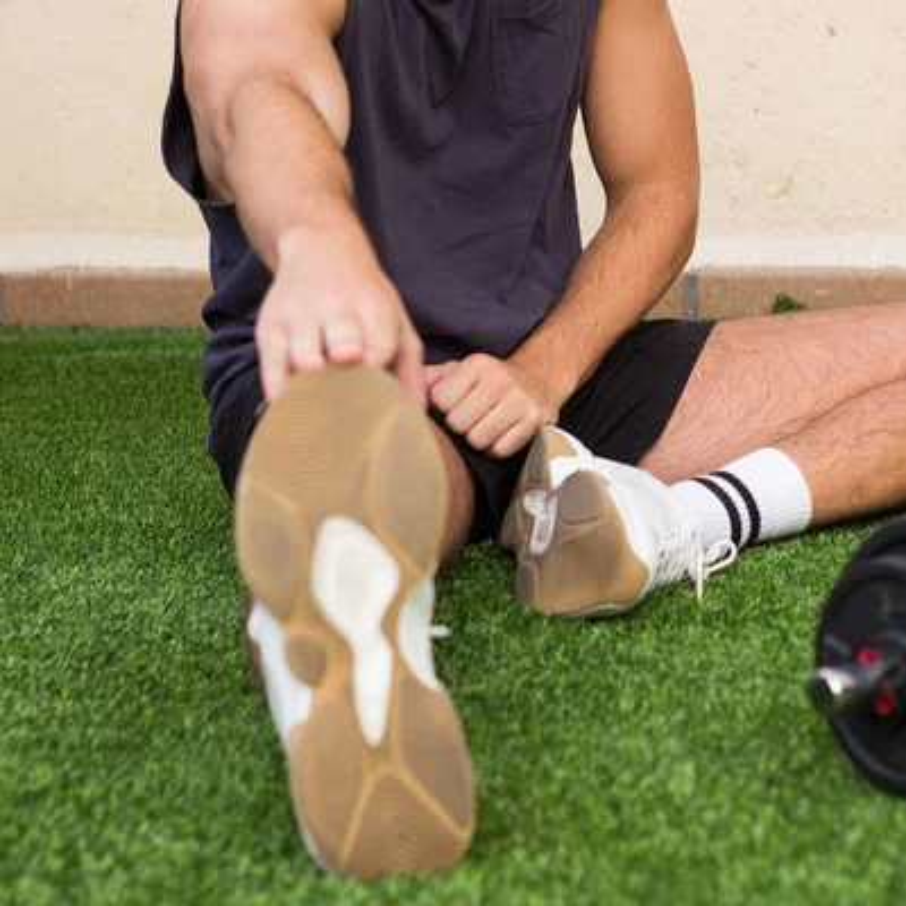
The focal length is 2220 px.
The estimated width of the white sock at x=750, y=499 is 0.08 meters.
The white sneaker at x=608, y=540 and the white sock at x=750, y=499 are 0.25 meters apart.
